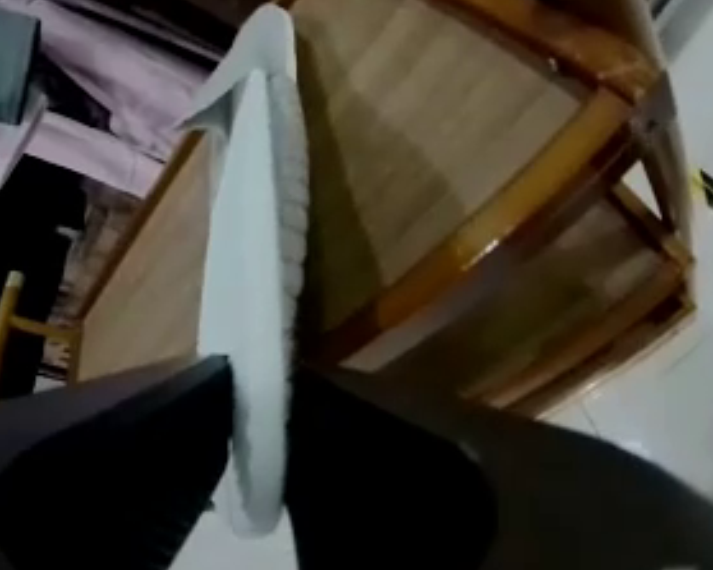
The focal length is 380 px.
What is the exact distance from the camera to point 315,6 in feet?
0.70

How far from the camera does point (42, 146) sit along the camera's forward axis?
0.40 metres

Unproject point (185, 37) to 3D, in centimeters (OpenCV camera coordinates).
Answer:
(-21.8, -32.2, 40.2)

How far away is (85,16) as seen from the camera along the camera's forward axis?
0.30 m

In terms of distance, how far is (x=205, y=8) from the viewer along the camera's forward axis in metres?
0.32

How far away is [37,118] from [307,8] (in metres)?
0.32

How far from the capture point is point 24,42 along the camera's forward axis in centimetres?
22.0

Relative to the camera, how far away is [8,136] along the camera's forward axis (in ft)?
0.90

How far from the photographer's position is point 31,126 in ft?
0.95

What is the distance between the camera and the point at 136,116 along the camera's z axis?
1.313 feet

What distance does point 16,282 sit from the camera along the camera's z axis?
1.510 feet

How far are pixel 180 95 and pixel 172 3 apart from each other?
176 mm

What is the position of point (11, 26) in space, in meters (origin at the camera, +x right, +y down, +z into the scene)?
(-0.311, -0.220, 0.206)

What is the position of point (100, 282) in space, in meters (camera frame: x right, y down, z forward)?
(-0.345, 0.014, 0.467)

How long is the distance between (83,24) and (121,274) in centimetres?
31.2
